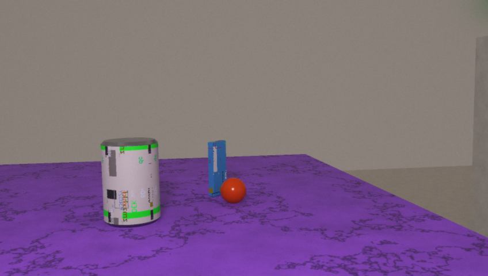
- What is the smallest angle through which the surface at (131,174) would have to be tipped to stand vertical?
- Roughly 0°.
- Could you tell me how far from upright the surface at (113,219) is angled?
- Roughly 0°.
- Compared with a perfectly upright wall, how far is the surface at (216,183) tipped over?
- Roughly 0°.
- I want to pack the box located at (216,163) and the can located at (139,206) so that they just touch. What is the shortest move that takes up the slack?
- Roughly 0.13 metres.
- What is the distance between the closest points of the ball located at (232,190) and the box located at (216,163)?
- Roughly 0.04 metres.
